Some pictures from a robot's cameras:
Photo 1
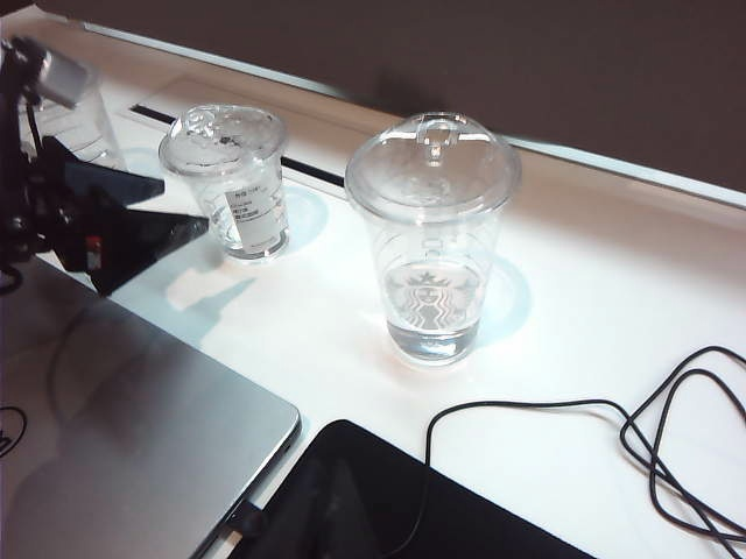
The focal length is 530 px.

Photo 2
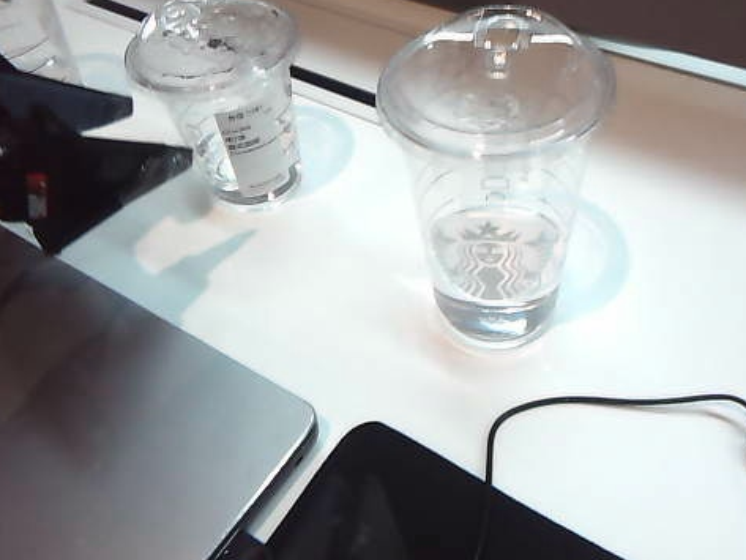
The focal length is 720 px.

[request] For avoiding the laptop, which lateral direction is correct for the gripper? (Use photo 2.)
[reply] right
